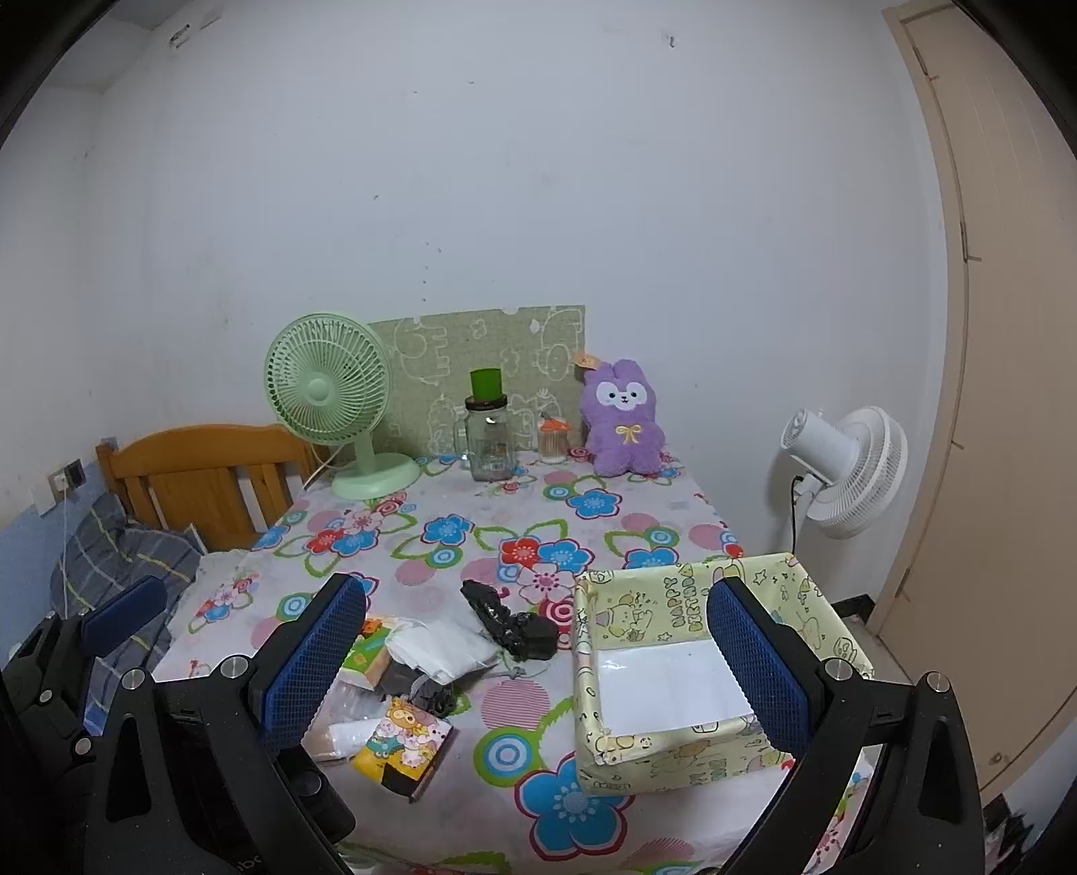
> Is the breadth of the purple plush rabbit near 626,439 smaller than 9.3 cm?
No.
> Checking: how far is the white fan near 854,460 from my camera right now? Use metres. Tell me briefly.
The camera sees the white fan near 854,460 at a depth of 0.640 m.
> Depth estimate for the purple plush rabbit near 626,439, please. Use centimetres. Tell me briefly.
The distance from the camera to the purple plush rabbit near 626,439 is 68.4 cm.
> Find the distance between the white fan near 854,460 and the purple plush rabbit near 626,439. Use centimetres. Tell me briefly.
The white fan near 854,460 and the purple plush rabbit near 626,439 are 47.9 cm apart.
